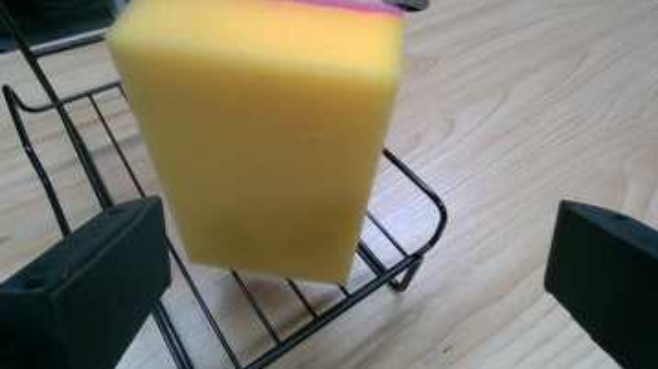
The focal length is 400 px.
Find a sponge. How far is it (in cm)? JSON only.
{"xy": [258, 67], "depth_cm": 9.2}
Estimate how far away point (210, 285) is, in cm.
20.6
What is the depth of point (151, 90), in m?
0.100
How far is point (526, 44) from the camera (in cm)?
36.1
